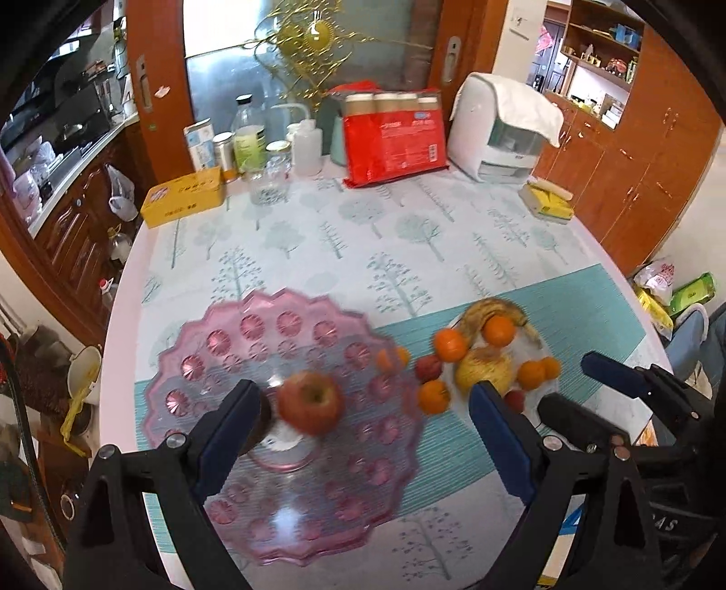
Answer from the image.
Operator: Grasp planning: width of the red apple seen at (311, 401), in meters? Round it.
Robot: Approximately 0.06 m.
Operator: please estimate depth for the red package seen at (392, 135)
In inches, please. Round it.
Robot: I'd estimate 20 in.
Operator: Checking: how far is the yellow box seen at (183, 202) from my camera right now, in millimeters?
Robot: Estimated at 450 mm.
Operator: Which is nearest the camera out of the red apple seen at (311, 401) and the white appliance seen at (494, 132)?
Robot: the red apple
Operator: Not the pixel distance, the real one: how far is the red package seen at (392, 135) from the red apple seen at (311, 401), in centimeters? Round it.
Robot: Just about 52 cm.
